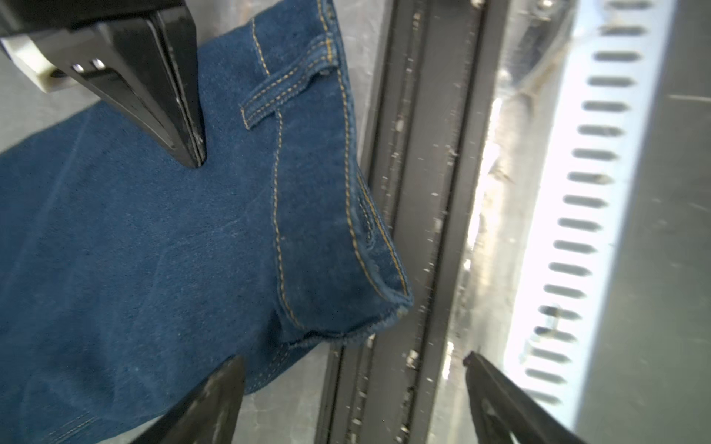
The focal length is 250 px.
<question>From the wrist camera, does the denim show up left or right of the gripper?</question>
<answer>left</answer>
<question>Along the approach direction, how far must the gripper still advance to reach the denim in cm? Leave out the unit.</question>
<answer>7.4</answer>
